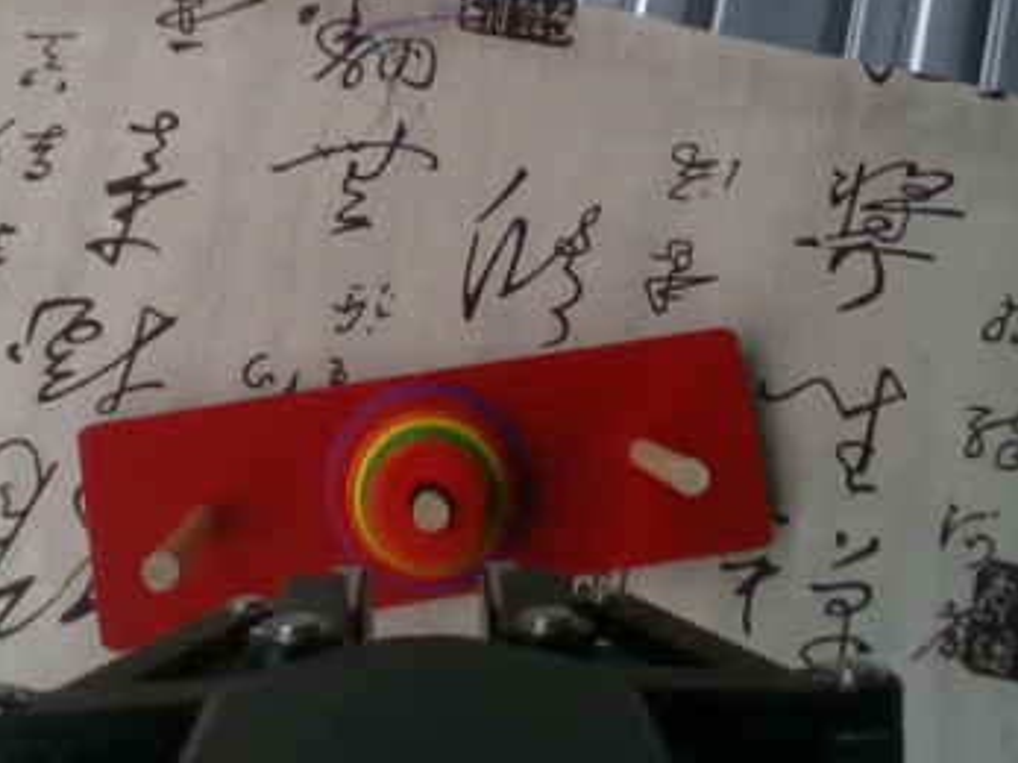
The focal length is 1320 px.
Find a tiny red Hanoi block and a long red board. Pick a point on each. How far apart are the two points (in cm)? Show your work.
Tiny red Hanoi block: pixel (400, 491), depth ~ 30.1 cm
Long red board: pixel (233, 497), depth ~ 34.5 cm
Gap in the image plane ~ 4.6 cm
Depth gap = 34.5 - 30.1 = 4.4 cm
Straight-line distance = sqrt(gap in the image plane**2 + depth gap**2) = sqrt(4.6**2 + 4.4**2) = 6.4 cm
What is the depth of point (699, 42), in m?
0.36
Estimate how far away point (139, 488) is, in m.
0.34
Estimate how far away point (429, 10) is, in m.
0.36
